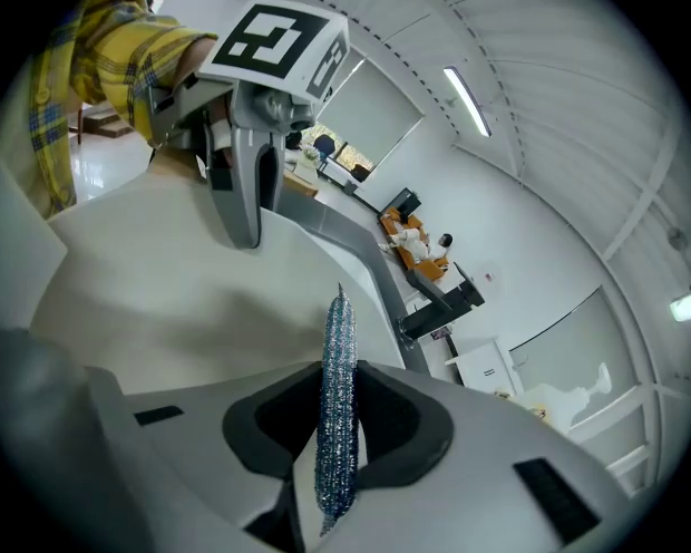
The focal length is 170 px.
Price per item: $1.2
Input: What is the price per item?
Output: $1.2 per item
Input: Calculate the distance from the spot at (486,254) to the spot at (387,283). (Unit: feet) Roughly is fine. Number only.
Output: 9
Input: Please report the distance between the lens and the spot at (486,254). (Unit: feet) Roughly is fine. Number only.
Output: 7
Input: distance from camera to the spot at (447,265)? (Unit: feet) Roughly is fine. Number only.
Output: 9
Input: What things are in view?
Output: There are grippers, a sparkly elongated object, a table, a black-and-white square marker, a sofa with a person on it, windows and ceiling lights.
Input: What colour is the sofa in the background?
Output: The sofa is orange.
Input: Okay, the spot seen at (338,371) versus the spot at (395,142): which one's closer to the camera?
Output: spot seen at (338,371)
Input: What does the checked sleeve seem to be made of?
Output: It seems to be made of woven fabric.
